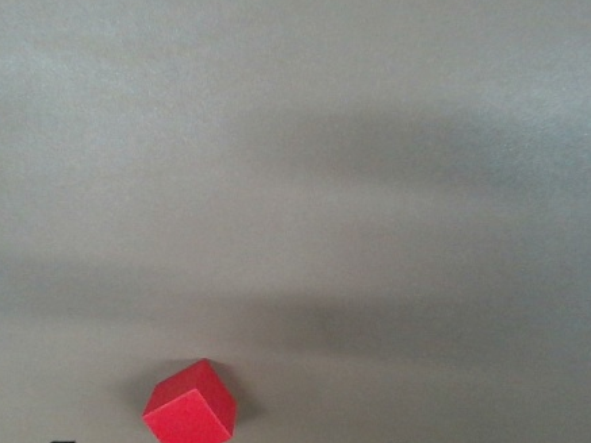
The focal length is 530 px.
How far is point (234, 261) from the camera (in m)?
0.273
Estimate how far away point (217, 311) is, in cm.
28.1
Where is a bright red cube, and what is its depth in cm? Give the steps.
Position in the image: (188, 412)
Edge pixels: (155, 437), (226, 389)
Size in the image = √((226 - 155)² + (437 - 389)²) = 86 px
Physical size ≈ 4.4 cm
Depth = focal length · physical size / size in the image = 530 · 4.4 / 86 = 27.1 cm
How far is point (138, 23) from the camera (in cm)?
24.0
